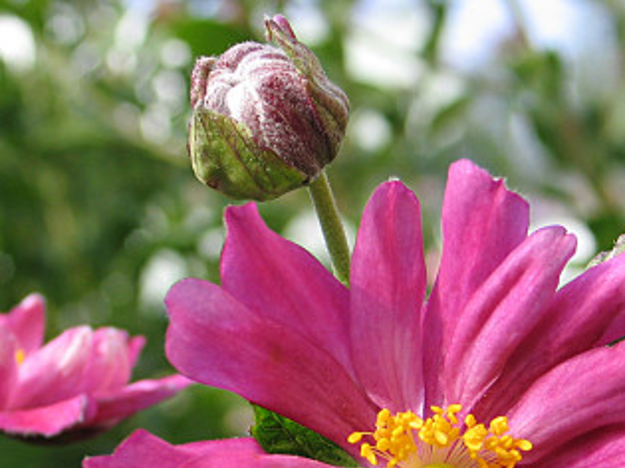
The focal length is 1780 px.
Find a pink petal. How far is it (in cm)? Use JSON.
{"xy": [469, 254], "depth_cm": 18.9}
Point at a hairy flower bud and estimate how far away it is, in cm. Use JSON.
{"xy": [264, 117], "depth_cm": 18.5}
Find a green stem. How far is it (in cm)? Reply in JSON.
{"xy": [332, 227], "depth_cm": 18.9}
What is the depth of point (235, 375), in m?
0.184
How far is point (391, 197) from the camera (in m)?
0.186
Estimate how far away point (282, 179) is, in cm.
18.7
